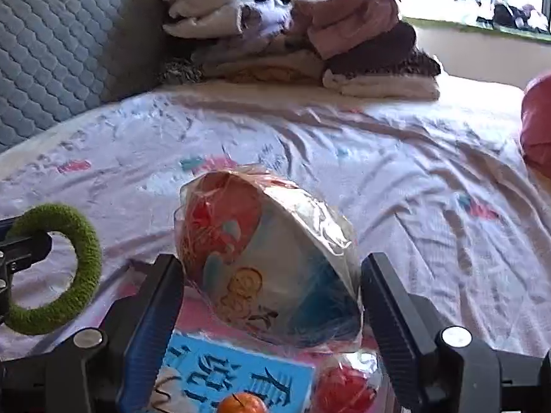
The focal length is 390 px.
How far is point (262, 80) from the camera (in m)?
1.309
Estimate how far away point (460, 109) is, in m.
1.067
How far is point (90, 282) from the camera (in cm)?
19.0
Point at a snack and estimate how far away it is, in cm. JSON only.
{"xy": [272, 260], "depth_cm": 10.4}
